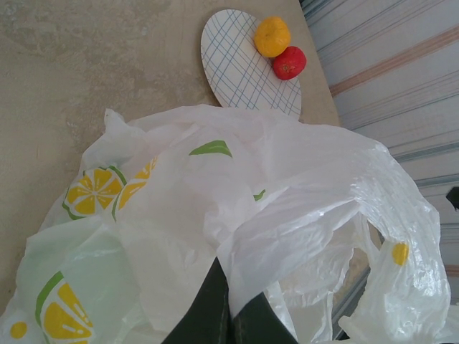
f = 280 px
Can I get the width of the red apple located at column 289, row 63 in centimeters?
About 6.6 cm

